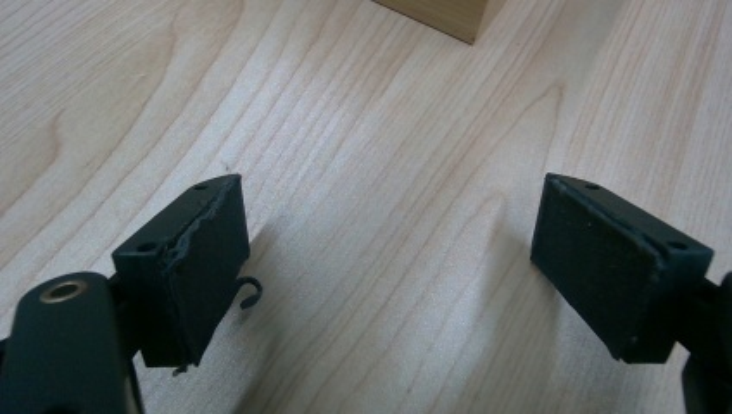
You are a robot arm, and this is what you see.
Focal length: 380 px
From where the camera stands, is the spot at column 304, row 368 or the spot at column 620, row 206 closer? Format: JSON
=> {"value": "spot at column 620, row 206"}
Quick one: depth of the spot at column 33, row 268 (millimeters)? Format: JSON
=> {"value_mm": 99}
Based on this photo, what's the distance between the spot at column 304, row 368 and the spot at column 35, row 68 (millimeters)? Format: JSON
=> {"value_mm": 137}
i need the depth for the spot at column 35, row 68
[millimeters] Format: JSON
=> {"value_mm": 128}
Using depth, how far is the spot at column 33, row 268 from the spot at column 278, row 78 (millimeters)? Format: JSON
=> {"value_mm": 88}
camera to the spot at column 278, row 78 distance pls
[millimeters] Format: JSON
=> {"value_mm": 127}
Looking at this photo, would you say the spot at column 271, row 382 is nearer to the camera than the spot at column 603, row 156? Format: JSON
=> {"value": true}
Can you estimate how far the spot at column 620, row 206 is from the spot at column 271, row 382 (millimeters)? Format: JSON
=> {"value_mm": 82}
